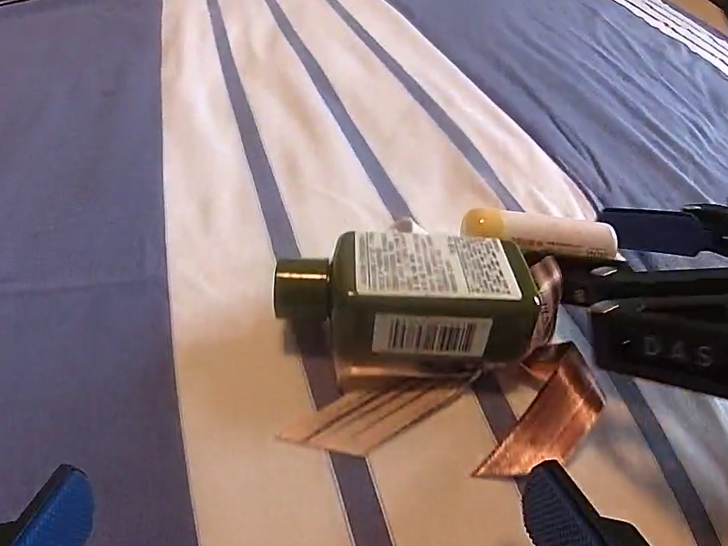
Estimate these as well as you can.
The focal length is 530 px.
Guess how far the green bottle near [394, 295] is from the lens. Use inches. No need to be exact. 6 in
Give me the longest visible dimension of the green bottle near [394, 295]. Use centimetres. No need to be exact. 8 cm
